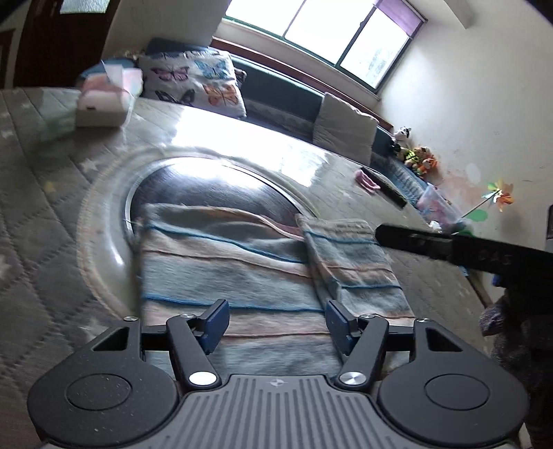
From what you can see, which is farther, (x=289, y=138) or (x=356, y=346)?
(x=289, y=138)

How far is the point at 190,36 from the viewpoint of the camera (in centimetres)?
126.5

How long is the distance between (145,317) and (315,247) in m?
0.184

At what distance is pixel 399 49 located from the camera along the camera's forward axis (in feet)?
7.212

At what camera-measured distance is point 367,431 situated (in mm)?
42

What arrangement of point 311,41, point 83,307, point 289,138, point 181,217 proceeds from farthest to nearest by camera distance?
1. point 311,41
2. point 289,138
3. point 181,217
4. point 83,307

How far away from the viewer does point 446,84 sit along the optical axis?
180.8 cm

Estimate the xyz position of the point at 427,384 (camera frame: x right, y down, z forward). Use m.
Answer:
(0.040, 0.038, 0.052)

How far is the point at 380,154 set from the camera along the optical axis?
2.219 meters

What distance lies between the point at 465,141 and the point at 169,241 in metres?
2.483

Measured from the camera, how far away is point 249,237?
24.7cm

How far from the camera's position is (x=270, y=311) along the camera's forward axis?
0.648 ft

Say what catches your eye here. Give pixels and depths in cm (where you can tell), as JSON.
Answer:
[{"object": "butterfly pillow", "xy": [194, 83], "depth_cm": 116.0}, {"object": "table", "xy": [52, 207]}, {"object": "tissue box", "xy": [104, 100], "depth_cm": 25.7}, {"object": "round dark inset", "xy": [207, 187], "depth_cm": 30.3}]

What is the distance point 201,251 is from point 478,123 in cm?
250.9

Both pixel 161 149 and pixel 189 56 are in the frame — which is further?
pixel 189 56

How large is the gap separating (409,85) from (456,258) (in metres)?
3.125

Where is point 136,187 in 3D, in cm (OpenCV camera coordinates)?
(-15.5, -6.0, 24.5)

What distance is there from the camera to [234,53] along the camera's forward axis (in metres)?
1.610
